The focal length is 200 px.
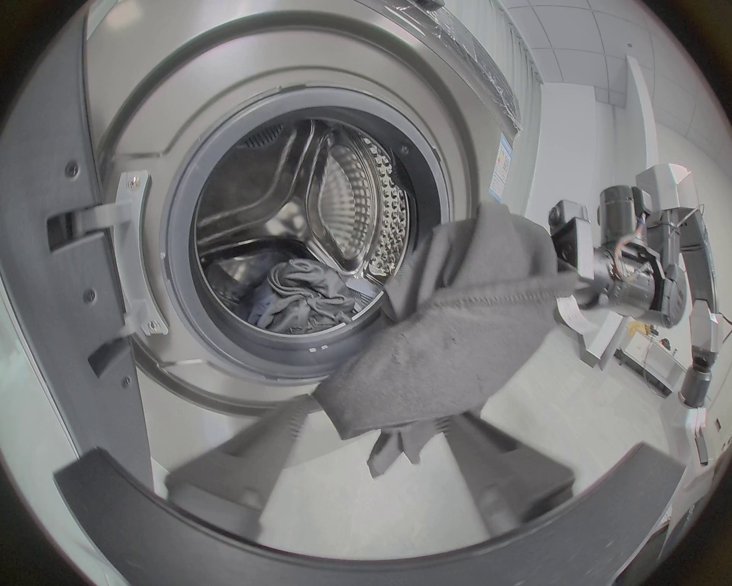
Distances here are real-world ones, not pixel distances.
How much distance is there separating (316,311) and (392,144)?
0.28 metres

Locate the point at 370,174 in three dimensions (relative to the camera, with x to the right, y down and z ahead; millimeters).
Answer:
(14, -312, 476)

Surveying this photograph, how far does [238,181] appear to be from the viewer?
32.4 centimetres

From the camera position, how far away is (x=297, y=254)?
457 millimetres

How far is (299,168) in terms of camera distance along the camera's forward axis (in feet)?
1.22

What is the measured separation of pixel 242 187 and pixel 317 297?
277mm

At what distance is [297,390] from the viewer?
24.8 centimetres

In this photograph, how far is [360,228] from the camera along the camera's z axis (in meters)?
0.53

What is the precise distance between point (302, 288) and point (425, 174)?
26.5 cm

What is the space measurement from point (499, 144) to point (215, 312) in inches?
18.71

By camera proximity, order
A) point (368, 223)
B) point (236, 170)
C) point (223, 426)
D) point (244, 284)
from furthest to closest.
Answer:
point (368, 223), point (244, 284), point (236, 170), point (223, 426)

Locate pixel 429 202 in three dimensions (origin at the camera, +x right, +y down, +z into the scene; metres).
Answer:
(0.086, -0.121, 0.244)

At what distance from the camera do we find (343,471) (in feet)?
1.18

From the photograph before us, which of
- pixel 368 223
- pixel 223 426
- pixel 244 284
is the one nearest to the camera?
pixel 223 426

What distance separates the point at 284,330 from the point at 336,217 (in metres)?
0.30

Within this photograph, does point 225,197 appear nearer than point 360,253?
Yes

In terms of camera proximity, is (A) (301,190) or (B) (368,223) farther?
(B) (368,223)

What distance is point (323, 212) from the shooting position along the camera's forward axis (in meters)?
0.45

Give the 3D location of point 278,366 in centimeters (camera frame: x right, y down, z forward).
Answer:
(-10.5, 9.0, 22.1)

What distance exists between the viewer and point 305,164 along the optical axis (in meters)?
0.38

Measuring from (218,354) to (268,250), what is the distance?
30.2 cm

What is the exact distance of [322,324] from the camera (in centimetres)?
34.1

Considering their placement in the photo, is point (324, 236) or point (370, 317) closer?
point (370, 317)
